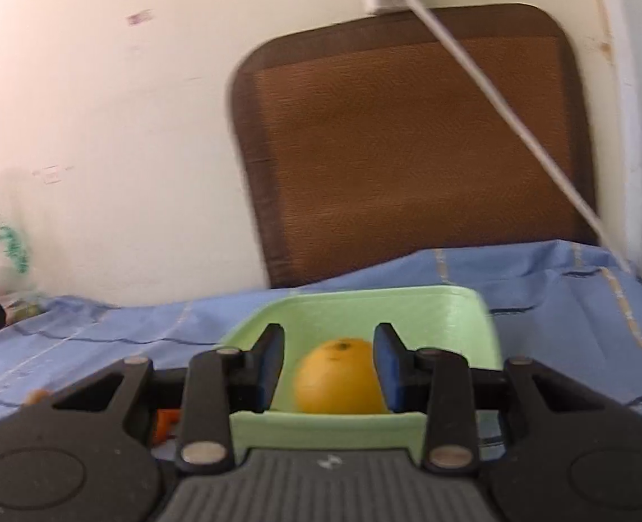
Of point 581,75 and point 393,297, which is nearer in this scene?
point 393,297

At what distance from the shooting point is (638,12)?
28.2 cm

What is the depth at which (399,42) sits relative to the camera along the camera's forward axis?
0.37 meters

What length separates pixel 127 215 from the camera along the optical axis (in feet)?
1.67

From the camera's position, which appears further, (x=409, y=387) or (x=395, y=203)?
(x=395, y=203)

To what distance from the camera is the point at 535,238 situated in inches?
16.17

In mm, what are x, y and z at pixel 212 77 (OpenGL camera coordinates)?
(-125, 209, -434)

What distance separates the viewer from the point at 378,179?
419mm

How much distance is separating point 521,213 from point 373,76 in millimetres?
210

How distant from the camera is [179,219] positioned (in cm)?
49.7

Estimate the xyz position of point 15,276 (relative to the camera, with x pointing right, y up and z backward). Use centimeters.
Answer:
(-49.4, -3.4, -54.5)

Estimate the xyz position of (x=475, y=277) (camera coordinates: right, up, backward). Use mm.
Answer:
(158, -19, -409)

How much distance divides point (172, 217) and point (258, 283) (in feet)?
0.45

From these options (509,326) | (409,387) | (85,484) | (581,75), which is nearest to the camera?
(85,484)

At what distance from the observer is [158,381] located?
0.285 feet

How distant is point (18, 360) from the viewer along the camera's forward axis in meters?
0.39

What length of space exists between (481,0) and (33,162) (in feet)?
2.12

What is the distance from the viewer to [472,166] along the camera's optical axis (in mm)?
400

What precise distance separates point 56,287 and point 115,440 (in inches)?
25.44

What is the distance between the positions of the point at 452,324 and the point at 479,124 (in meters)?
0.21

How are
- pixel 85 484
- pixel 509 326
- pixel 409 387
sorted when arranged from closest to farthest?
1. pixel 85 484
2. pixel 409 387
3. pixel 509 326

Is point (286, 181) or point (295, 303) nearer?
point (295, 303)

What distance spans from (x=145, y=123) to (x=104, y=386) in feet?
1.54
